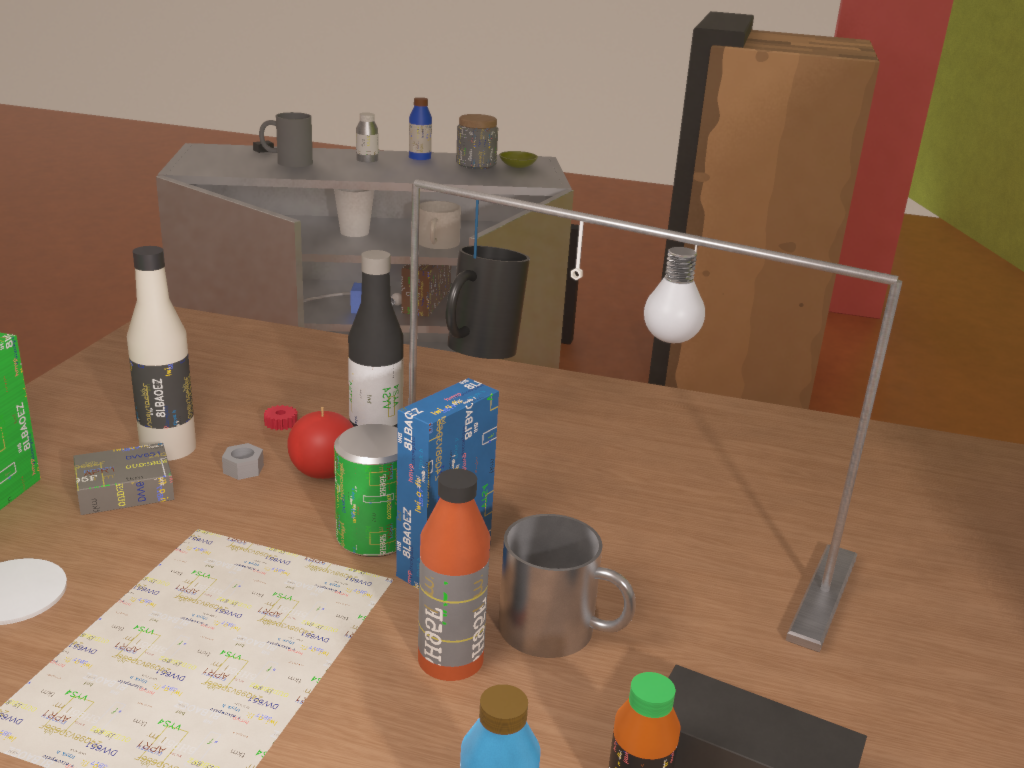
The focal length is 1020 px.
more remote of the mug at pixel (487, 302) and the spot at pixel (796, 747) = mug at pixel (487, 302)
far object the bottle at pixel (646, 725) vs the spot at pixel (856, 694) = spot at pixel (856, 694)
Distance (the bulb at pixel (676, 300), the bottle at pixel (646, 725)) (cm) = 37.0
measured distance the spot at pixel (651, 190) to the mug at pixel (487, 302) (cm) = 416.5
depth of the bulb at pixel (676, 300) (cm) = 89.3
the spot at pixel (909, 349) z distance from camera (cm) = 338.7
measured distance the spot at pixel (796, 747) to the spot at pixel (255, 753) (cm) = 39.4
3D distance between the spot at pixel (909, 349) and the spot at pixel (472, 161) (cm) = 192.0
